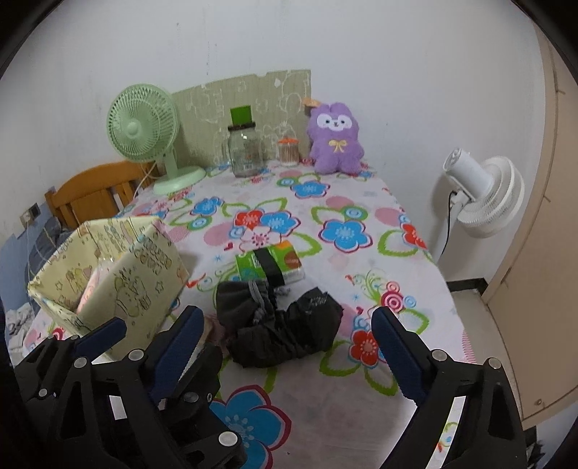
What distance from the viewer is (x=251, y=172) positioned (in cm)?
54.6

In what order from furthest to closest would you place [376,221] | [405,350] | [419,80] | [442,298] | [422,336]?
1. [419,80]
2. [376,221]
3. [442,298]
4. [422,336]
5. [405,350]

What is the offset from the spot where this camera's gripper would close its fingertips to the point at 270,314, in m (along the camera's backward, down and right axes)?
(-0.075, 0.028, -0.017)

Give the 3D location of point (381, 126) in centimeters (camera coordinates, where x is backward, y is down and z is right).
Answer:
(-55.9, -36.6, 28.6)

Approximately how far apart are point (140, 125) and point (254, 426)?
0.587 metres

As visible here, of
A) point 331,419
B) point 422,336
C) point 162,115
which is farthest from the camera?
point 162,115

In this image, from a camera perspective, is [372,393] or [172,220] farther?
[172,220]

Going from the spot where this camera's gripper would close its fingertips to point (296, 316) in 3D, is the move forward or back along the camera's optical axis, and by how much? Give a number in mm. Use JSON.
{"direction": "forward", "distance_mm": 50}

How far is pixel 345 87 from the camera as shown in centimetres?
49.9

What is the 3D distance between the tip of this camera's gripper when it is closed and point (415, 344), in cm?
7.6

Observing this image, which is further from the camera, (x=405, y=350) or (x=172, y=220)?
(x=172, y=220)

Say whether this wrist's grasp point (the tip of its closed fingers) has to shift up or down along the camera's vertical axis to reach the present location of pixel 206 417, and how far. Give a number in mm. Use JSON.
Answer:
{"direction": "down", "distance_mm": 24}

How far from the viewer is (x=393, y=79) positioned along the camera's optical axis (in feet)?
1.498

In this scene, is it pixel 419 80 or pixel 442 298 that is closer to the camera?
pixel 442 298

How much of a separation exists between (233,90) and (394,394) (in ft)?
2.440

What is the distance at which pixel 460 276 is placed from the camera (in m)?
0.934

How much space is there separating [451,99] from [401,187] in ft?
1.251

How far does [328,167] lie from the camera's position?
509 mm

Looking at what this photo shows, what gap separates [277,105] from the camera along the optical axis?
0.551m

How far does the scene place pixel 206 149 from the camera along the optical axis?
2.113ft

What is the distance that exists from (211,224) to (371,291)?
0.950 ft

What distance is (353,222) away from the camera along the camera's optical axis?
34.8 cm

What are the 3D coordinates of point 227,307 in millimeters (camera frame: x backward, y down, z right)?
(-200, 57, -56)

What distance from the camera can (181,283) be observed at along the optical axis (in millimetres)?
260

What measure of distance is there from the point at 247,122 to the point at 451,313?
55.2cm

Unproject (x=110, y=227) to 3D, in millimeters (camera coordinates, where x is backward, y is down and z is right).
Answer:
(-240, -28, -250)

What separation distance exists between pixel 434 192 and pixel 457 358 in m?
0.704
